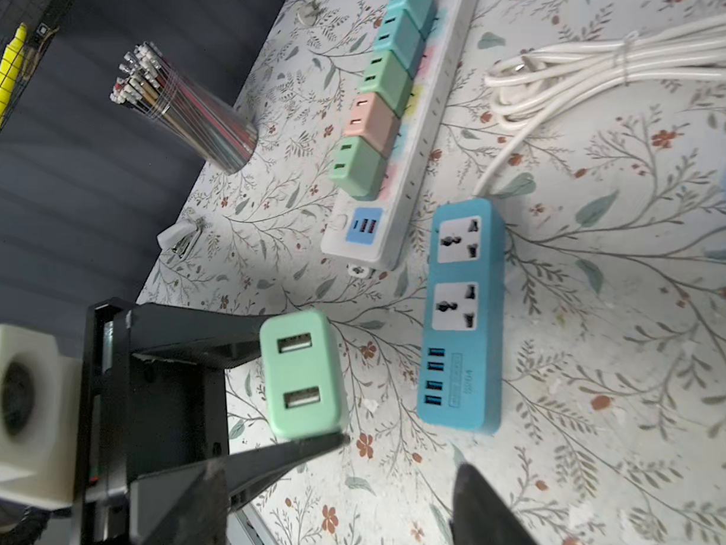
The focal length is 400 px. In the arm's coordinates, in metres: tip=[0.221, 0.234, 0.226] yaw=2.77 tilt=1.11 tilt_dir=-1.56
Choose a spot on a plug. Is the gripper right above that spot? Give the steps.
Plug: at (301, 374)
Where the gripper would land: (550, 490)
Offset right in the image ≈ -0.030 m
Offset up in the image ≈ 0.033 m
Image right, in the arm's axes = (cos(yaw), sin(yaw)) = (cos(2.77), sin(2.77)) = (-0.932, 0.363)
Image up, in the arm's axes = (-sin(yaw), cos(yaw)) = (-0.363, -0.932)
Move = offset right * image right + offset up * image up = -0.030 * (-0.932, 0.363) + 0.033 * (-0.363, -0.932) = (0.016, -0.042) m
Goal = tip + move = (0.221, 0.234) + (0.016, -0.042) = (0.237, 0.192) m
Length of the move = sqrt(0.016^2 + (-0.042)^2) = 0.045 m
Lined up (within 0.02 m)? 0.045 >= 0.02, so no
